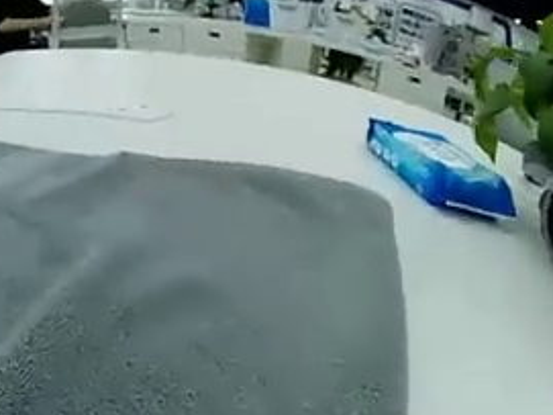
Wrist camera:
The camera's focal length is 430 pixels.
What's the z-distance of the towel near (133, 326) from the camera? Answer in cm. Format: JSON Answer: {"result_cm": 15.6}
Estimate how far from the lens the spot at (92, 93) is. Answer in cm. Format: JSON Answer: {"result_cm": 55.0}
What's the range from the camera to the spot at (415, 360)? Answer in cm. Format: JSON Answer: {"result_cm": 19.3}
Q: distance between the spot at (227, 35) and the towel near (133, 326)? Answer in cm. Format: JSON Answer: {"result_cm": 259.1}
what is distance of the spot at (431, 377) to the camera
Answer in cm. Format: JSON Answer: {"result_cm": 18.7}
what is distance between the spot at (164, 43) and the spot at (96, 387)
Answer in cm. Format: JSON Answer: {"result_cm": 266.3}
